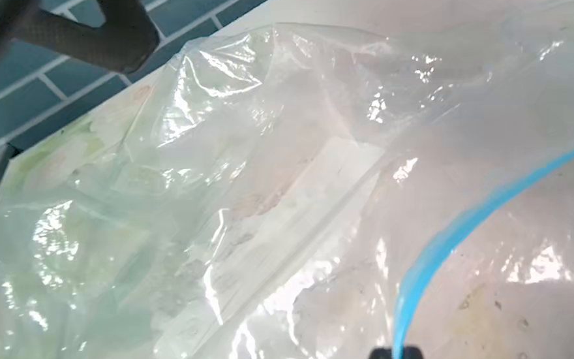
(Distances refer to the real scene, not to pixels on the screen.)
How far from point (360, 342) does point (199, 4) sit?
1.548ft

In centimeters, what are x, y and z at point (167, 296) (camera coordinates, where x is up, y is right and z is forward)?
(-5.6, -5.8, 26.6)

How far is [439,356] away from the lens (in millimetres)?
166

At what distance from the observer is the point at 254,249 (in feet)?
0.843

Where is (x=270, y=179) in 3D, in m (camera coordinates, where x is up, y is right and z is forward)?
(0.001, -0.007, 0.286)

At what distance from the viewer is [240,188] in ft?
0.972

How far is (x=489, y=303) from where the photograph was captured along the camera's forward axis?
0.166 metres

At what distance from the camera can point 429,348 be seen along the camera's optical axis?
0.170 meters

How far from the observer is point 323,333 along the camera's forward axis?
7.85 inches

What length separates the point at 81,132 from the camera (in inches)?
19.92

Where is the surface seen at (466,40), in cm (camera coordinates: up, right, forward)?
(8.8, 12.3, 27.6)

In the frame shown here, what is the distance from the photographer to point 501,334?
0.156 metres

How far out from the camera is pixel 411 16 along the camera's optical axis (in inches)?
13.12
